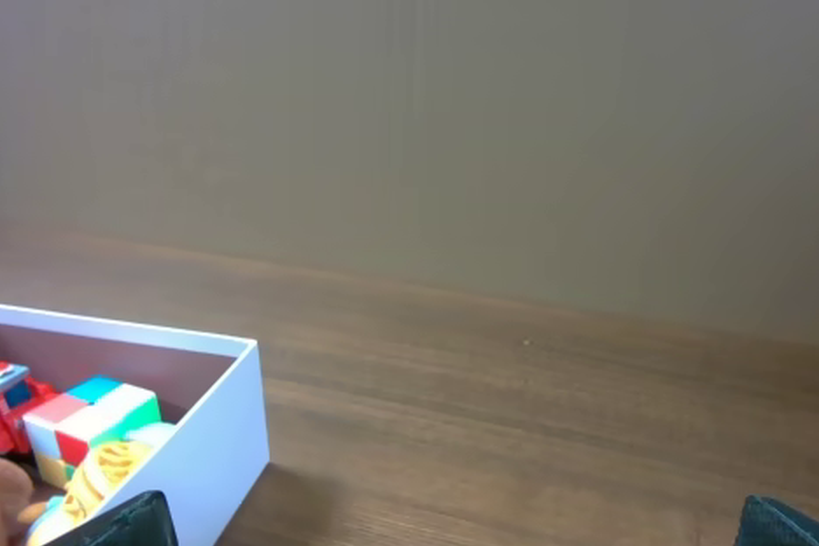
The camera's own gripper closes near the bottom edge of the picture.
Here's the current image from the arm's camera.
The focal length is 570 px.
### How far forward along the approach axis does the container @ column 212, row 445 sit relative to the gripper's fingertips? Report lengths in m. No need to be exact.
about 0.17 m

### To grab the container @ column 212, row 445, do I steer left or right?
left

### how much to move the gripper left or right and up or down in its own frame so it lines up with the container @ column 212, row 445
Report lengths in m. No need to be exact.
left: 0.13 m, down: 0.11 m

